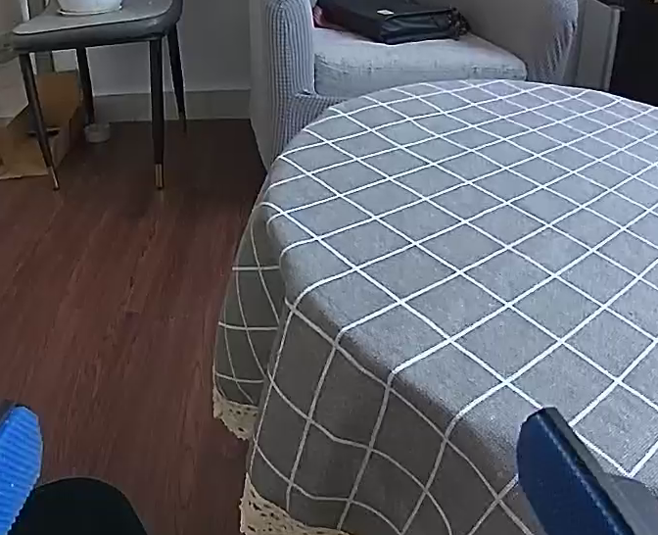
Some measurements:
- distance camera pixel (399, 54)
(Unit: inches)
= 47.8
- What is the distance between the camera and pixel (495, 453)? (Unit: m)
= 0.208
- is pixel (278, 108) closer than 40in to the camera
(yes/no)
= No.
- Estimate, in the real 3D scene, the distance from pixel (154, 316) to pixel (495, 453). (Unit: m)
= 0.938
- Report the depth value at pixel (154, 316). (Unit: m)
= 1.066
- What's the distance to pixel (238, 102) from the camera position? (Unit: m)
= 1.833
